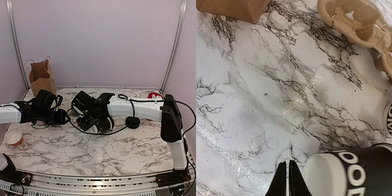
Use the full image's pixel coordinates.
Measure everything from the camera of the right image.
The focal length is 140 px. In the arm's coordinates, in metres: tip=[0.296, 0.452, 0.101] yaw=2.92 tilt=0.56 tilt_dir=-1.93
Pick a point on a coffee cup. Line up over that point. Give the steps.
Coffee cup: at (363, 173)
Spot straight below the gripper: (281, 143)
Offset right in the picture ≈ 0.063 m
Offset up in the picture ≈ -0.014 m
Picture right, in the arm's axes = (cos(yaw), sin(yaw)) = (cos(2.92), sin(2.92)) = (-0.976, 0.220)
Picture up, in the arm's axes = (-sin(yaw), cos(yaw)) = (-0.220, -0.976)
Move = offset right * picture right + offset up * picture up = 0.063 * (-0.976, 0.220) + (-0.014) * (-0.220, -0.976) = (-0.058, 0.028) m
New position = tip + move = (0.296, 0.452) + (-0.058, 0.028) = (0.238, 0.480) m
Length of the move = sqrt((-0.058)^2 + 0.028^2) = 0.064 m
Lined up before moving (within 0.02 m)? 0.064 >= 0.02, so no
